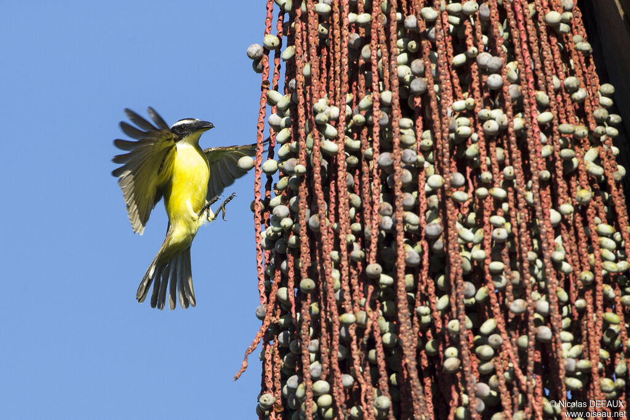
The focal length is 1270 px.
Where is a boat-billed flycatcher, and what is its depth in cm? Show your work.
Pixel: (178, 189)
Endpoints: (170, 308), (178, 121)
Apparent span = √((178 − 170)² + (308 − 121)²) = 187 px
Actual span ≈ 20.0 cm
Depth = focal length × actual span / apparent span = 1270 × 20.0 / 187 = 135.8 cm
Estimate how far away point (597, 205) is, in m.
0.873
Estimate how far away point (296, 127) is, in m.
0.913
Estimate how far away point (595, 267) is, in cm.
85.6
